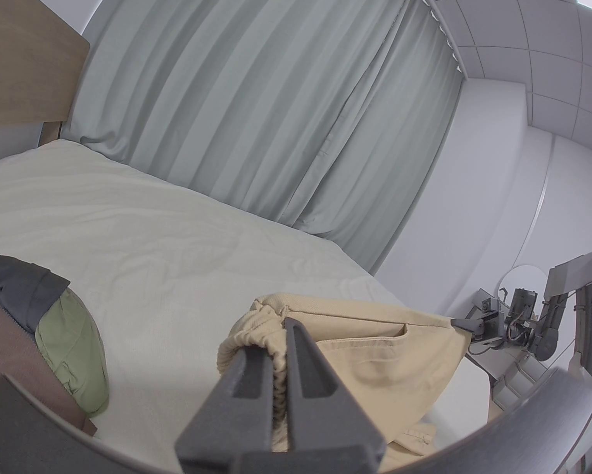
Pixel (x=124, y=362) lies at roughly 0.187 m from the camera.
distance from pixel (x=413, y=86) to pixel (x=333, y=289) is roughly 1.772 m
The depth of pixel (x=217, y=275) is 0.485 m.
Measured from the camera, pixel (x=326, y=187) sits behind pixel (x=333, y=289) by 0.628 m.
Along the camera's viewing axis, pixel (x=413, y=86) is 1.307 m out.
